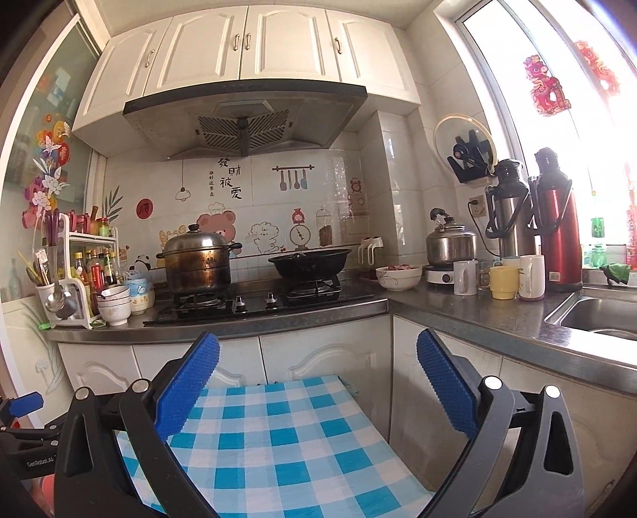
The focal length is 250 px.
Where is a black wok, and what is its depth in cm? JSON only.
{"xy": [319, 265], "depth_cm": 84.6}
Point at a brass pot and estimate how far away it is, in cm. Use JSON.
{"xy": [195, 256], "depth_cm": 74.0}
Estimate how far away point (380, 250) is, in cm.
109.5
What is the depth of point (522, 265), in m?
0.462
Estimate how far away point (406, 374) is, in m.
0.675
